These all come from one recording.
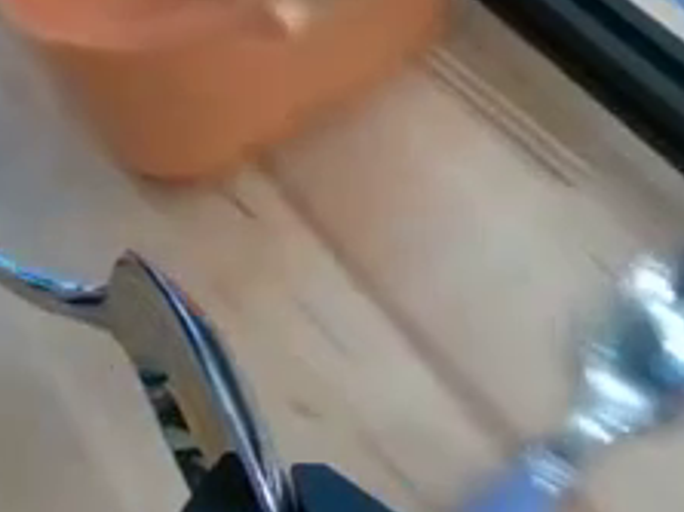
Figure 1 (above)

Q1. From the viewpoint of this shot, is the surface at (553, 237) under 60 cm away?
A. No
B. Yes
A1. B

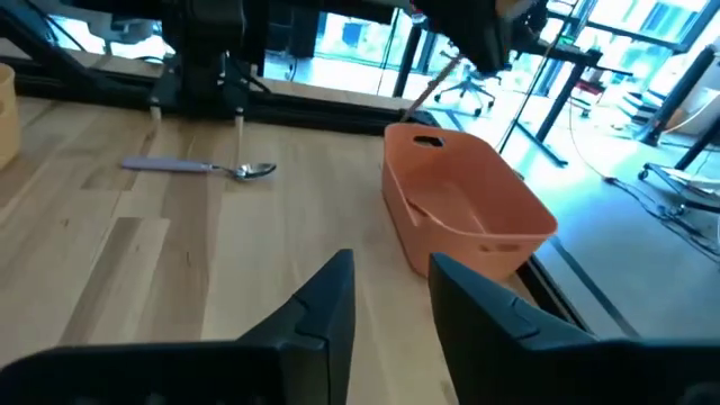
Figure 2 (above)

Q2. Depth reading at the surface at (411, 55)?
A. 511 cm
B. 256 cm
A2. B

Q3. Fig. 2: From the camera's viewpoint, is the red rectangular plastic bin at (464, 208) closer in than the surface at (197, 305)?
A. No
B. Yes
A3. A

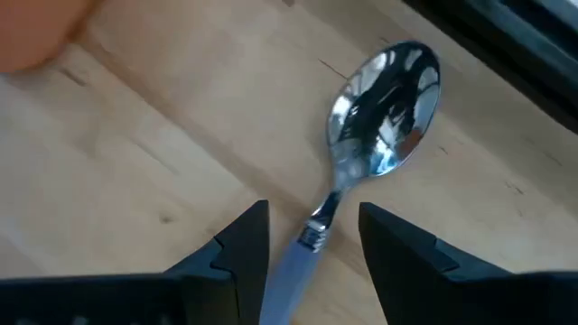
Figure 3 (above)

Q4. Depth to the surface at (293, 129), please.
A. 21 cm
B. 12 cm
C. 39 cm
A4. B

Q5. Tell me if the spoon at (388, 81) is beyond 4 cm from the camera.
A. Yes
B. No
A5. A

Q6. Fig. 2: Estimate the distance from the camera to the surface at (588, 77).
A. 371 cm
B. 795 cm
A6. A

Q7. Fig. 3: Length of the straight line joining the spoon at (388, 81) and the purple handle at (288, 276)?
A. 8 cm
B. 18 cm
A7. A

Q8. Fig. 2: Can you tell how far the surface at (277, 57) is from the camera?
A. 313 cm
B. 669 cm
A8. A

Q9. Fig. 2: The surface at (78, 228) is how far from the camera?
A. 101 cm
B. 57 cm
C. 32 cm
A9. C

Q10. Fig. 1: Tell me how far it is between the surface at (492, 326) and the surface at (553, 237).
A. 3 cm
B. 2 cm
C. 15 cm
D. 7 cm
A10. A

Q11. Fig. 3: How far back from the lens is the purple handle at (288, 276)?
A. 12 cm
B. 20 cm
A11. A

